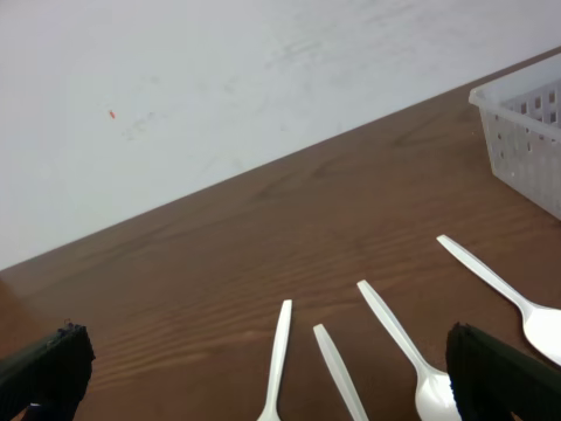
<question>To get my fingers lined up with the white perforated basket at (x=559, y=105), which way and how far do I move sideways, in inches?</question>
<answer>The arm's lateral step to align the jaws with the white perforated basket at (x=559, y=105) is 10.9 in to the right.</answer>
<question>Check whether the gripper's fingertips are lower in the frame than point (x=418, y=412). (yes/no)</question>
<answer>No.</answer>
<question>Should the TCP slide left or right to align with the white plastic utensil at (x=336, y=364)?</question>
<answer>Aligning the TCP with the white plastic utensil at (x=336, y=364) requires a shift to the right.</answer>
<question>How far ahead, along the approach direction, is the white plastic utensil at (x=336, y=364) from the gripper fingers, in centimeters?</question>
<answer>The along-axis distance from the fingertips to the white plastic utensil at (x=336, y=364) works out to 12.7 cm.</answer>
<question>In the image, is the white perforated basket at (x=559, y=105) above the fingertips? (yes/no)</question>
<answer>Yes.</answer>
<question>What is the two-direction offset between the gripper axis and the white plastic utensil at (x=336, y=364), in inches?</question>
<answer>Aligning the claw with the white plastic utensil at (x=336, y=364) in the gripper's own frame takes 2.1 in to the right and 5.8 in down.</answer>
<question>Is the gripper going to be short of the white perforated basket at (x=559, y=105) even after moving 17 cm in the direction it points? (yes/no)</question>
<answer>Yes</answer>
